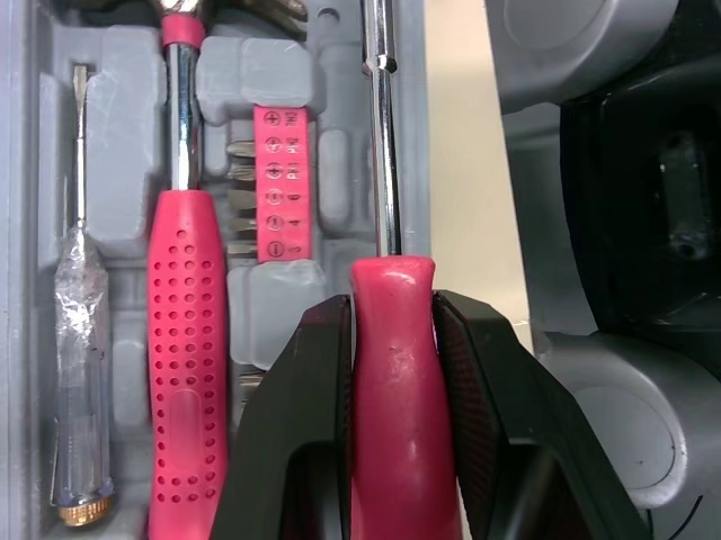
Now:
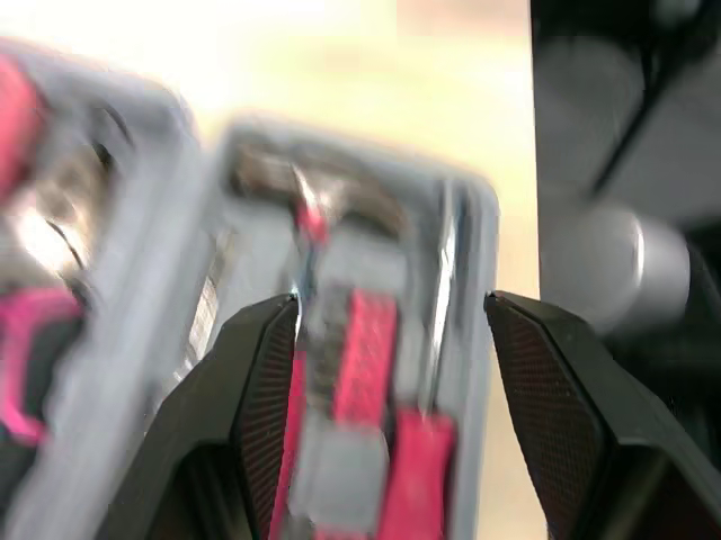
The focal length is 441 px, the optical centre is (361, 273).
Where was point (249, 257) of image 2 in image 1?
[111, 93]
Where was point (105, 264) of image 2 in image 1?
out of view
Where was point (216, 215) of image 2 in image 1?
[51, 41]
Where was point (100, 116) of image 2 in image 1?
out of view
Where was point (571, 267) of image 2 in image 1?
[537, 39]
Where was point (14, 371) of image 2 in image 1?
out of view
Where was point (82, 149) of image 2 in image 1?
out of view
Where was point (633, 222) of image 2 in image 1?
out of view
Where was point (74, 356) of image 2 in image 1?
out of view
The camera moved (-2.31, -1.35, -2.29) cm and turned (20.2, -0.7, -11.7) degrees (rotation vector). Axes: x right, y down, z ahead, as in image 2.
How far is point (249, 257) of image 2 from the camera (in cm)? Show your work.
Same point in image 1: (111, 93)
Lens distortion: small
With the camera's turn undone = (111, 93) rotated by (-20.2, 0.7, 11.7) degrees = (163, 216)
Shift in x = 163 - 249 = -86 px
Pixels from centre = 163 - 361 = -198 px
Depth = (focal length × move right - pixels from centre × move ahead) / shift = (441 × (-2.31) - (-198) × (-2.29)) / (-86) = (-1018.71 - 453.42) / (-86) = -1472.13 / (-86) = 17.1 cm
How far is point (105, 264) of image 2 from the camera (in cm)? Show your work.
Same point in image 1: out of view, so can't triangulate
Estimated depth ≈ 15.6 cm
